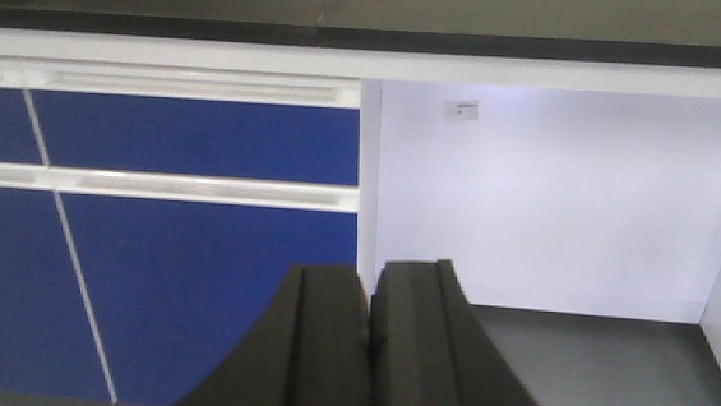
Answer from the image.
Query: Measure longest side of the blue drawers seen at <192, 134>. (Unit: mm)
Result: about 382 mm
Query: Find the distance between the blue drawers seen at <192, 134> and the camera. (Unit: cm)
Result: about 75.4 cm
